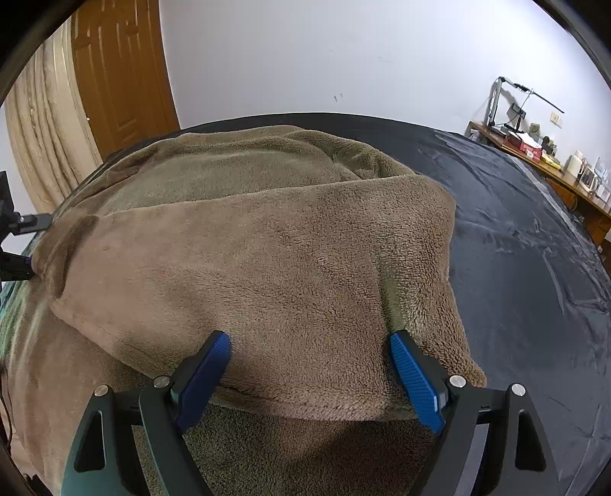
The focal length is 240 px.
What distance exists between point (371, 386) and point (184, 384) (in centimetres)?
7.8

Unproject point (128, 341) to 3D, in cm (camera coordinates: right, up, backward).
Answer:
(-10.9, -4.5, -10.6)

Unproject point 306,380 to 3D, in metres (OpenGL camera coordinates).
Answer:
(-0.001, -0.051, -0.098)

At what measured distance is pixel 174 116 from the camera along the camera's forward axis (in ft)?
4.504

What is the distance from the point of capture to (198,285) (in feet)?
0.439

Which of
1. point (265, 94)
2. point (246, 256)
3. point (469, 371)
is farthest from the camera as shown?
point (265, 94)

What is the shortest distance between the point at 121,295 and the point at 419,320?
194 millimetres

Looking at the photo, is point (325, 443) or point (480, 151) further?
point (480, 151)

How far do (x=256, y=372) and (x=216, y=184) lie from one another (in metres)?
0.195

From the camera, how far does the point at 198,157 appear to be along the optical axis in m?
0.272

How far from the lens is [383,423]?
0.100 m

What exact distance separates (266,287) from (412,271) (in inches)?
3.19

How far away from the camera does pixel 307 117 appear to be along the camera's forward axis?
1.406ft

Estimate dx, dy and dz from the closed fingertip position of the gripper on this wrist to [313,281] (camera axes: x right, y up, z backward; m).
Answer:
(0.001, 0.028, -0.001)

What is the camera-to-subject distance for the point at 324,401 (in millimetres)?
92

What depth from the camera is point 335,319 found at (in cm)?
11.7

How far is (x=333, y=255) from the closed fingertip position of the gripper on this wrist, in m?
0.045

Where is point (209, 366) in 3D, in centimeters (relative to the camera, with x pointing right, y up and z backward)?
(-4.0, -4.1, -8.4)

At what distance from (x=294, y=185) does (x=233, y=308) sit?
0.135 metres

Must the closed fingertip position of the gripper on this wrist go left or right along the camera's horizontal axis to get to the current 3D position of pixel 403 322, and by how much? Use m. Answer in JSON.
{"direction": "right", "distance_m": 0.046}

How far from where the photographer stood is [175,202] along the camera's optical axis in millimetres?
211

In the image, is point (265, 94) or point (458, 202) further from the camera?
point (265, 94)

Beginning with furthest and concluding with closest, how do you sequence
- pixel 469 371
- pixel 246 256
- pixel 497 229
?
pixel 497 229, pixel 246 256, pixel 469 371

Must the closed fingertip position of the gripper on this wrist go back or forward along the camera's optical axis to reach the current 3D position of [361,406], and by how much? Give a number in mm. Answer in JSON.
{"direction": "back", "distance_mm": 40}

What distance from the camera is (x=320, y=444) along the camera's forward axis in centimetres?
9.5

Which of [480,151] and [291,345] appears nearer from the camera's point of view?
[291,345]

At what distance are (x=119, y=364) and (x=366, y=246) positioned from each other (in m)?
0.182
